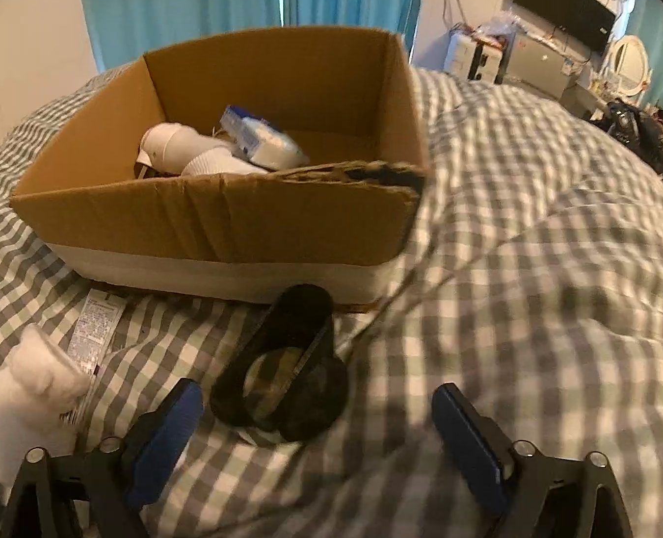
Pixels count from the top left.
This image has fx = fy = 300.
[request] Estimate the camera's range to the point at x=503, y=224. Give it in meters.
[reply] approx. 0.19 m
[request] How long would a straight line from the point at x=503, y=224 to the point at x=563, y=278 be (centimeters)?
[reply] approx. 7 cm
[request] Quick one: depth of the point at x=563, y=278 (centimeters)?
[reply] approx. 12 cm
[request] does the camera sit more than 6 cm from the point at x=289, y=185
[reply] yes
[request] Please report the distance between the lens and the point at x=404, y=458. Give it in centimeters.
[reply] approx. 10 cm
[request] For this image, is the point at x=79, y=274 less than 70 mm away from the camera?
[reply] no
